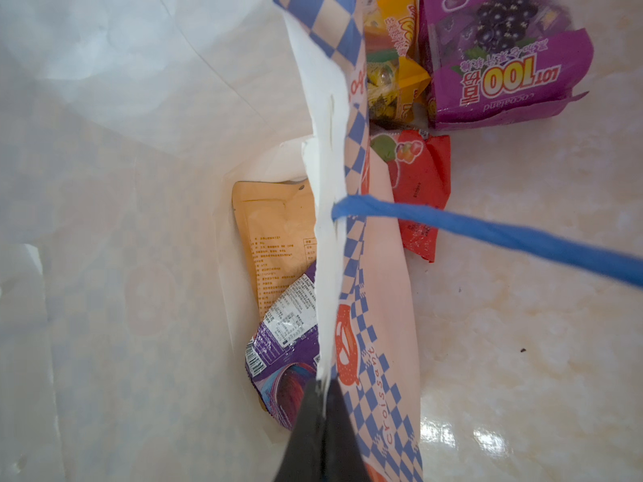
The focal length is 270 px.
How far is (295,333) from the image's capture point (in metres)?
0.26

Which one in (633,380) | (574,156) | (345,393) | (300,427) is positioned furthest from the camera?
(574,156)

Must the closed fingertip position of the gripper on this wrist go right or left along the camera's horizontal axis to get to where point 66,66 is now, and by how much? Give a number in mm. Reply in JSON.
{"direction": "left", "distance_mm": 90}

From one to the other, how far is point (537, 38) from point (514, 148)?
3.85 inches

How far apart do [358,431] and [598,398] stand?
0.977 ft

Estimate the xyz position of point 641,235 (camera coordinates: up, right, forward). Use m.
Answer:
(0.005, 0.311, 0.263)

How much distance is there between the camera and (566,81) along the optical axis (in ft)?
0.81

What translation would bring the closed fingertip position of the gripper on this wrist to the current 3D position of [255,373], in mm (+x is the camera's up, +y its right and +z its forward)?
(-70, -63, 166)

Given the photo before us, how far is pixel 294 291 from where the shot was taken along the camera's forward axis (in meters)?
0.28

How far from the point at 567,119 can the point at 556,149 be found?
0.03 metres

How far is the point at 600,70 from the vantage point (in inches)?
11.51

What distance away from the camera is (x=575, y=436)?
257 millimetres

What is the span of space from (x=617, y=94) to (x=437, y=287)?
0.27m

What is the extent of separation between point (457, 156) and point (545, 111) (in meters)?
0.09

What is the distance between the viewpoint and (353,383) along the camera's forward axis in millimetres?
110

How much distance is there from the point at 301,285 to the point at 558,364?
26.7cm

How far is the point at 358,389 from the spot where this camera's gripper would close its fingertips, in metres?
0.03

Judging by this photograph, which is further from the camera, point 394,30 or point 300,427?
point 394,30

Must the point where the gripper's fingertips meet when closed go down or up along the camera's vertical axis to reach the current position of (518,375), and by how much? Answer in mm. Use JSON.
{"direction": "down", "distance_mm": 78}

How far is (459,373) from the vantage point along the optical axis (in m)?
0.29

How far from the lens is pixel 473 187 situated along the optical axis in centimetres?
31.5

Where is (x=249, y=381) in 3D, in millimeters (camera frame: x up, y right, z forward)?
(-140, -76, 285)

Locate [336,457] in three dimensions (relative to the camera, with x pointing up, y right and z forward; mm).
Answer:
(-47, 3, 62)

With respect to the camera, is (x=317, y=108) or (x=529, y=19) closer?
(x=317, y=108)

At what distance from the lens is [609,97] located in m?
0.29

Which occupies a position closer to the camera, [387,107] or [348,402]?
[348,402]

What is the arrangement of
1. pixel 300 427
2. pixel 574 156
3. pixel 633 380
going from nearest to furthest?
pixel 300 427 → pixel 633 380 → pixel 574 156
